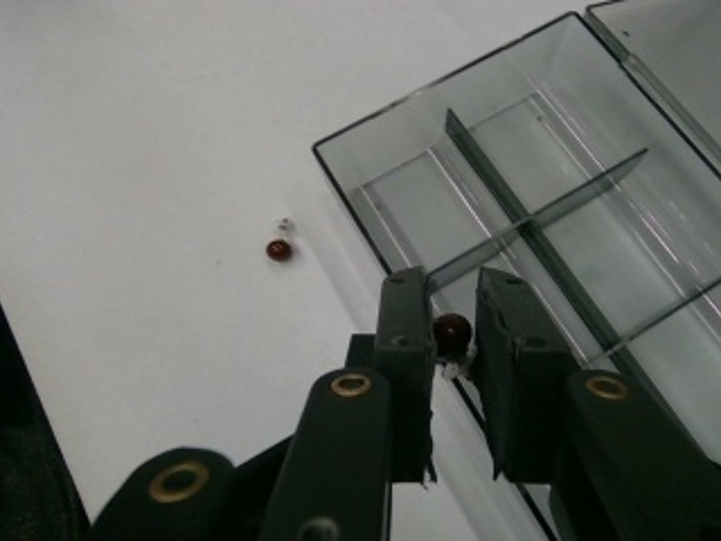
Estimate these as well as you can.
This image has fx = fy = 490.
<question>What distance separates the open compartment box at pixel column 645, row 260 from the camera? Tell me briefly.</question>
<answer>Depth: 7.9 inches.</answer>
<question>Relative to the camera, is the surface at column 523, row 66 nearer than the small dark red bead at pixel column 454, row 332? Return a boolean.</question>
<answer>False</answer>
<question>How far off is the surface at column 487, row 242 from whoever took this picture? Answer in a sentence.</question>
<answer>The camera is 7.4 inches from the surface at column 487, row 242.</answer>
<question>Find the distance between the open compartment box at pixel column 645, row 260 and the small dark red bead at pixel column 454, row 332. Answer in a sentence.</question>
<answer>I get 6.1 inches.</answer>
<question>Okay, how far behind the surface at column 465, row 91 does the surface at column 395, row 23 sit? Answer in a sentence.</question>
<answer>The surface at column 395, row 23 sits 2.1 inches further back.</answer>
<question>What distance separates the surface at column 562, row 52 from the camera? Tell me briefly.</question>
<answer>8.2 inches, roughly.</answer>
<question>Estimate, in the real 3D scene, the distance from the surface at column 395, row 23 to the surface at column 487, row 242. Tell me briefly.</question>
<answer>About 5.5 inches apart.</answer>
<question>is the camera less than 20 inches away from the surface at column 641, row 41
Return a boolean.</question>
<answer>True</answer>
